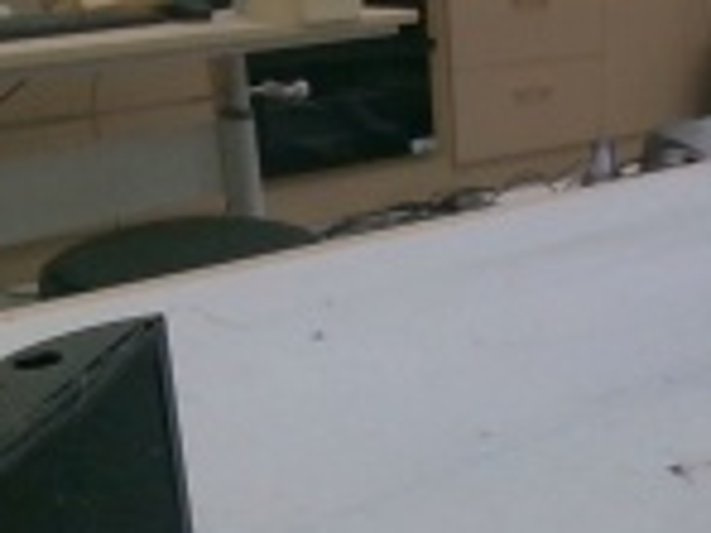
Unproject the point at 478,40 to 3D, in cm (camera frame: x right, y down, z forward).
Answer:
(35.0, -63.1, 293.7)

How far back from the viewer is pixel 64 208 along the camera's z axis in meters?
1.971

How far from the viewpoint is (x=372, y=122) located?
292.8 cm

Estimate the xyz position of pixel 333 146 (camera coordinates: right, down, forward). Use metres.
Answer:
(-0.043, -0.322, 2.900)

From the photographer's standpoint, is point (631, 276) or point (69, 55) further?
point (69, 55)

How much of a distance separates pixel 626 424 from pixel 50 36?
1.429 meters

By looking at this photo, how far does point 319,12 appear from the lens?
5.564ft

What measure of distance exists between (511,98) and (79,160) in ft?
4.732

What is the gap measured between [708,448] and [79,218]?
1819 mm

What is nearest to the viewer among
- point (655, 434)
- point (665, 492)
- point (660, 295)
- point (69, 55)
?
point (665, 492)

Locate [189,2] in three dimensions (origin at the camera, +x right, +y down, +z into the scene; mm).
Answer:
(-254, -426, 1795)

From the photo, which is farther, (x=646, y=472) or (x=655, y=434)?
(x=655, y=434)

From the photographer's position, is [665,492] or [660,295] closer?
[665,492]

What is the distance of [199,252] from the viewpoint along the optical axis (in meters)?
1.288

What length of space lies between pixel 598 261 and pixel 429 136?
2.589 m

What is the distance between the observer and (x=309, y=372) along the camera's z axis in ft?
1.155

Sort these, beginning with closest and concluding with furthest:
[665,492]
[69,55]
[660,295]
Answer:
1. [665,492]
2. [660,295]
3. [69,55]

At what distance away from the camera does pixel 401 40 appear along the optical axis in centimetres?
289.2

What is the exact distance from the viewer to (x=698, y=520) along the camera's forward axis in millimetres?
239

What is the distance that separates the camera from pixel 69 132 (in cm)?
198.1

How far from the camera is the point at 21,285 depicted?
2217mm

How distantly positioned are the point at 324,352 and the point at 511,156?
277.5cm

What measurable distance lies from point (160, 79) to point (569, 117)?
1.259 meters
